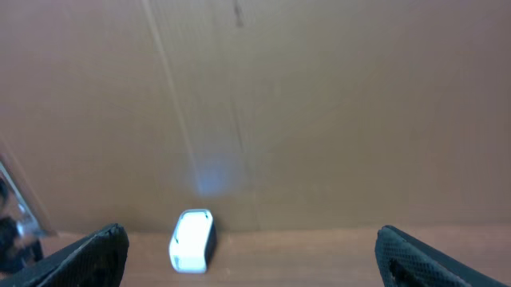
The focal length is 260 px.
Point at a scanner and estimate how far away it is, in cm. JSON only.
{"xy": [193, 240], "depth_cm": 61.3}
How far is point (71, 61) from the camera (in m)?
0.641
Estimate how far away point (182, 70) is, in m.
0.588
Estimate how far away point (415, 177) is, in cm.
57.4
